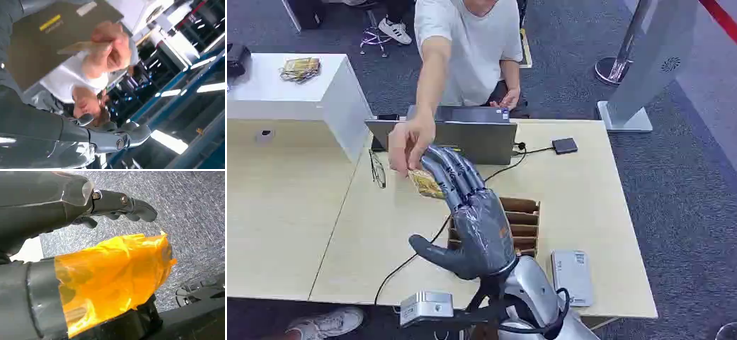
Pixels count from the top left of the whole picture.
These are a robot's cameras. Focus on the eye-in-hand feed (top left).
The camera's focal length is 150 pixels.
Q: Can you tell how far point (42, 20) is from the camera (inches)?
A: Somewhere near 18.0 inches.
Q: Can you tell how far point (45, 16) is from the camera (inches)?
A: Somewhere near 18.2 inches.
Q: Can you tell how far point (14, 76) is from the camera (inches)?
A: Somewhere near 15.7 inches.
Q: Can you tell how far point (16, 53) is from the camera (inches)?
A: Somewhere near 16.6 inches.
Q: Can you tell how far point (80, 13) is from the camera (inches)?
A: Somewhere near 18.3 inches.
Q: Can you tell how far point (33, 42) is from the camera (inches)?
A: Somewhere near 17.0 inches.
